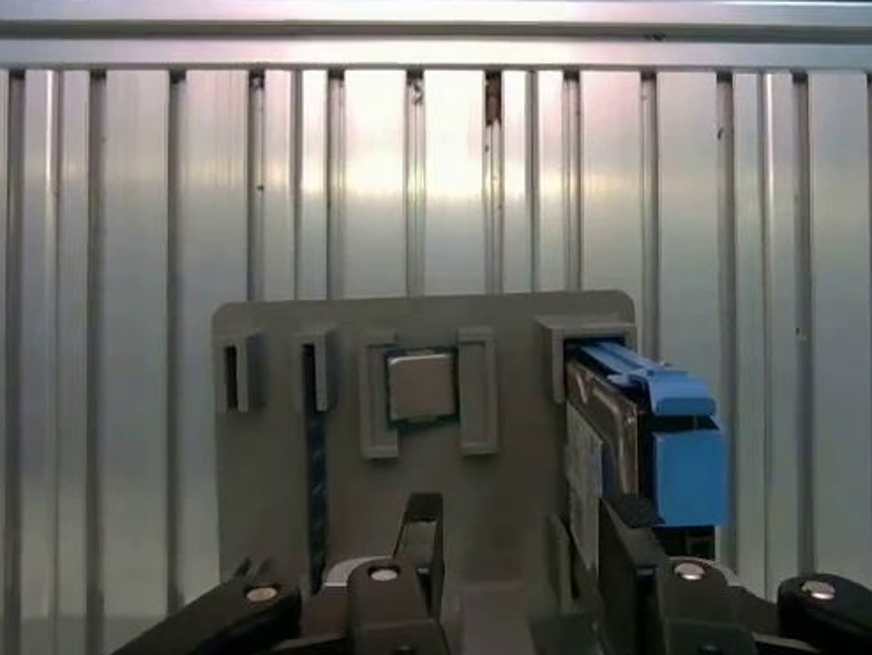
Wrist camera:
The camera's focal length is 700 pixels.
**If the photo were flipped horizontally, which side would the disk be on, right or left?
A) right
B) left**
B

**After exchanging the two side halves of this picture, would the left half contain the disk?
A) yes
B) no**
A

